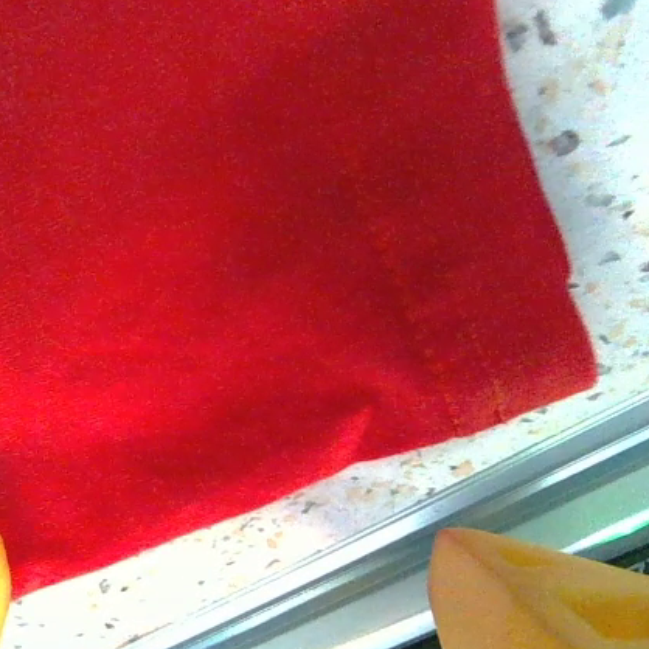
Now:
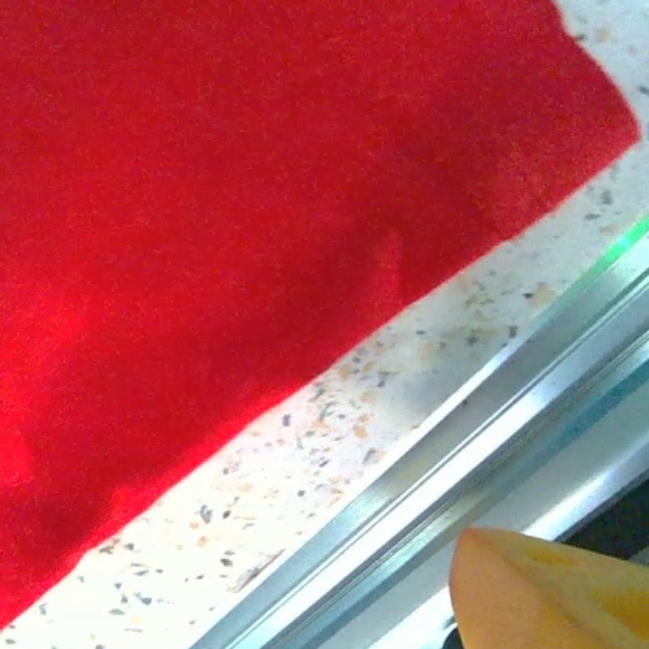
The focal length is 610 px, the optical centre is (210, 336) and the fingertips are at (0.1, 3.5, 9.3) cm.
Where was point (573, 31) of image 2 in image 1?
[571, 281]
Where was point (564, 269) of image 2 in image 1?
[489, 454]
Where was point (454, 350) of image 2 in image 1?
[376, 496]
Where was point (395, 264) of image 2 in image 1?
[359, 431]
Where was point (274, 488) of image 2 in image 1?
[177, 575]
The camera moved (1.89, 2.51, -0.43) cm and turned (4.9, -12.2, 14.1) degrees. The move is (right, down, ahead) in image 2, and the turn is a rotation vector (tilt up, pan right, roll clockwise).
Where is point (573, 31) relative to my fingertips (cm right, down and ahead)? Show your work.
Same point in image 1: (571, 281)
Lens distortion: small
With the camera's turn undone = (571, 281) rotated by (-4.9, 12.2, -14.1) degrees = (745, 211)
Disparity in y = 211 − 31 = 180 px
Pixels from centre = 211 − 336 = -125 px
Depth = (focal length × move down − pixels from centre × move ahead) ÷ disparity = (610 × 2.51 − (-125) × (-0.43)) ÷ 180 = (1531.1 − 53.75) ÷ 180 = 1477.35 ÷ 180 = 8.2 cm
Right of the camera = (x − centre x) × depth ÷ focal length = (573 − 210) × 8.2 ÷ 610 = 4.9 cm
Down from the camera = (y − centre y) × depth ÷ focal length = (31 − 336) × 8.2 ÷ 610 = -4.1 cm
Offset = (right, down, depth) − fingertips = (4.9, -4.1, 8.2) − (0.1, 3.5, 9.3) = (4.8, -7.6, -1.1) cm
If I closed now, would that point be between the fingertips? no
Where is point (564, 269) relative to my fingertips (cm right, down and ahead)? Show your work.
Same point in image 1: (489, 454)
Lens distortion: small
With the camera's turn undone = (489, 454) rotated by (-4.9, 12.2, -14.1) degrees = (704, 428)
Disparity in y = 428 − 269 = 159 px
Pixels from centre = 428 − 336 = 92 px
Depth = (focal length × move down − pixels from centre × move ahead) ÷ disparity = (610 × 2.51 − 92 × (-0.43)) ÷ 159 = (1531.1 − (-39.56)) ÷ 159 = 1570.66 ÷ 159 = 9.9 cm
Right of the camera = (x − centre x) × depth ÷ focal length = (564 − 210) × 9.9 ÷ 610 = 5.7 cm
Down from the camera = (y − centre y) × depth ÷ focal length = (269 − 336) × 9.9 ÷ 610 = -1.1 cm
Offset = (right, down, depth) − fingertips = (5.7, -1.1, 9.9) − (0.1, 3.5, 9.3) = (5.6, -4.6, 0.6) cm
If I closed now, would that point be between the fingertips? no
